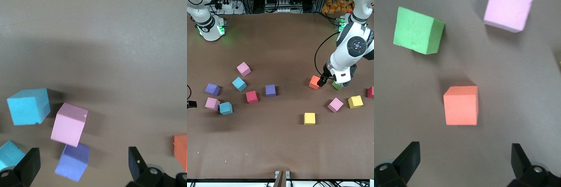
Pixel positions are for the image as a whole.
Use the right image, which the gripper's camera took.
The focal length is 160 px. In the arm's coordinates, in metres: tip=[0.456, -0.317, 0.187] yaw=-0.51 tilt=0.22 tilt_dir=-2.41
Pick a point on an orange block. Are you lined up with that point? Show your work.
Orange block: pixel (461, 105)
Where the gripper would land: (474, 106)
Gap right in the picture ≈ -0.024 m
Gap up in the picture ≈ 0.002 m
Picture right, in the arm's axes = (cos(yaw), sin(yaw)) = (cos(-0.51), sin(-0.51)) = (0.873, -0.488)
Picture up, in the arm's axes = (-sin(yaw), cos(yaw)) = (0.488, 0.873)
Move = gap right × picture right + gap up × picture up = -0.024 × (0.873, -0.488) + 0.002 × (0.488, 0.873) = (-0.020, 0.013) m
Target = tip + move = (0.456, -0.317) + (-0.020, 0.013) = (0.436, -0.304) m
Distance to move = √((-0.020)² + 0.013²) = 0.024 m
Lined up (within 0.02 m)? 0.024 ≥ 0.02, so no
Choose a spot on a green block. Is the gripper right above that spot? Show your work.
Green block: pixel (418, 29)
Where the gripper would land: (474, 106)
Gap right in the picture ≈ -0.090 m
Gap up in the picture ≈ 0.133 m
Picture right, in the arm's axes = (cos(yaw), sin(yaw)) = (cos(-0.51), sin(-0.51)) = (0.873, -0.488)
Picture up, in the arm's axes = (-sin(yaw), cos(yaw)) = (0.488, 0.873)
Move = gap right × picture right + gap up × picture up = -0.090 × (0.873, -0.488) + 0.133 × (0.488, 0.873) = (-0.014, 0.160) m
Target = tip + move = (0.456, -0.317) + (-0.014, 0.160) = (0.442, -0.157) m
Distance to move = √((-0.014)² + 0.160²) = 0.161 m
Lined up (within 0.02 m)? 0.161 ≥ 0.02, so no
